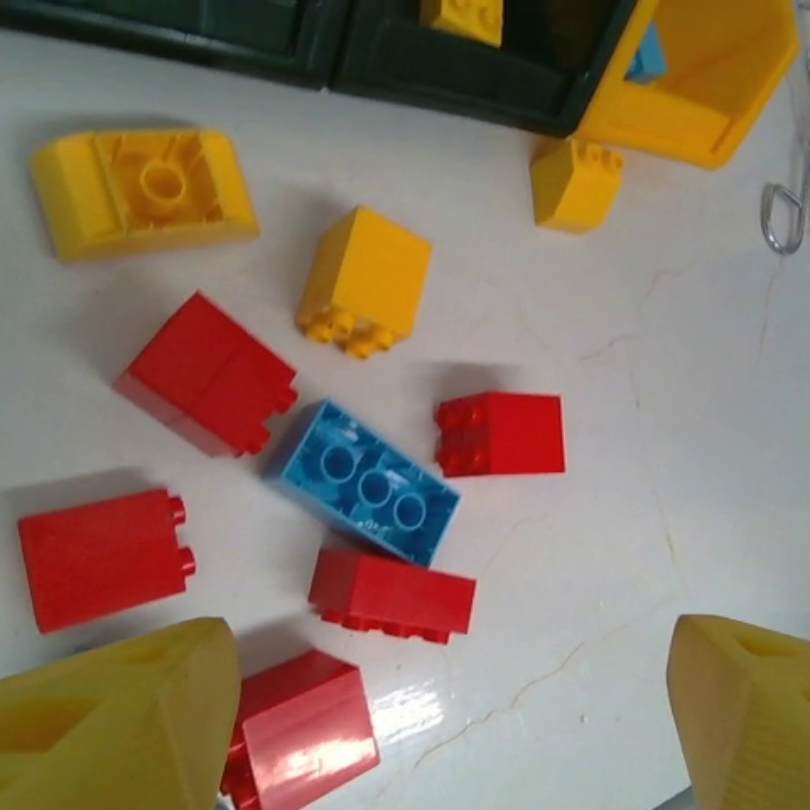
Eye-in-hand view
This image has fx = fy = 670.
### how much do we shift the wrist sideways to center the fingers on the light blue brick at (333, 464)
Use a full sentence.
The arm's lateral step to align the jaws with the light blue brick at (333, 464) is 1.6 inches left.

### Is the small yellow brick at (577, 172) positioned less than 5 inches from the arm's fingertips? Return a boolean.
false

### what's the forward distance to the light blue brick at (333, 464) from the fingertips along the gripper's pointing direction
Use a full sentence.
The approach depth from the fingertips to the light blue brick at (333, 464) is about 5.0 inches.

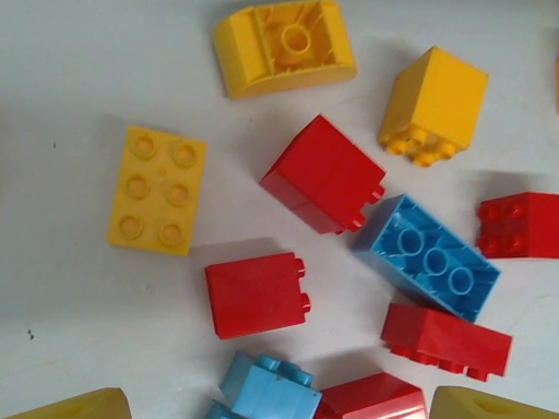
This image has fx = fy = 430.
### how much do we shift the wrist sideways to center the fingers on the light blue brick at (265, 390)
Use a full sentence.
The arm's lateral step to align the jaws with the light blue brick at (265, 390) is 0.2 inches left.

### Is the small yellow brick at (438, 93) positioned less than 4 inches from the arm's fingertips? Return a boolean.
false

### what's the forward distance to the light blue brick at (265, 390) from the fingertips along the gripper's pointing direction
Use a full sentence.
The approach depth from the fingertips to the light blue brick at (265, 390) is about 2.2 inches.

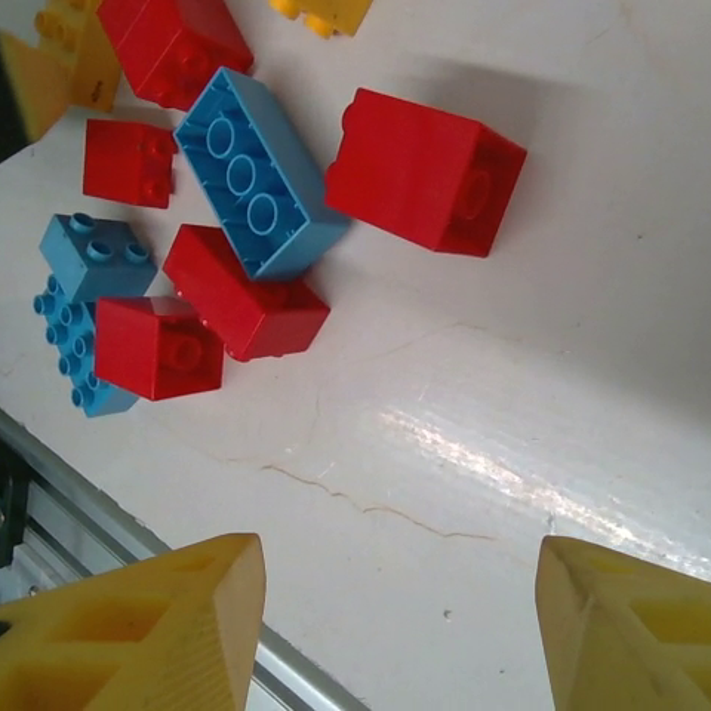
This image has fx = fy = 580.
### how much do we shift the wrist sideways to center the fingers on the longer light blue lego at (255, 169)
Use a full sentence.
The arm's lateral step to align the jaws with the longer light blue lego at (255, 169) is 1.8 inches left.

### what's the forward distance to the longer light blue lego at (255, 169) from the fingertips along the gripper's pointing direction
Use a full sentence.
The approach depth from the fingertips to the longer light blue lego at (255, 169) is about 4.8 inches.

